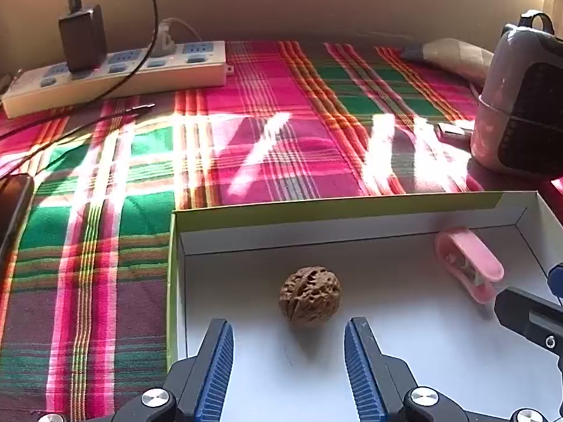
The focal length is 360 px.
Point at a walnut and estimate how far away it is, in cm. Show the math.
Pixel: (309, 297)
Endpoints: (279, 295), (340, 295)
Apparent span = 340 − 279 = 61 px
Physical span ≈ 2.8 cm
Depth = focal length × physical span ÷ apparent span = 360 × 2.8 ÷ 61 = 16.5 cm
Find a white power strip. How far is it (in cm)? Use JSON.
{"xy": [195, 64], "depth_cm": 31.5}
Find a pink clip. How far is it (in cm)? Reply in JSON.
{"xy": [462, 252], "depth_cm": 18.6}
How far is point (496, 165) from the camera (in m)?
0.27
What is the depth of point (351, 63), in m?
0.41
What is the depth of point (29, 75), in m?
0.31
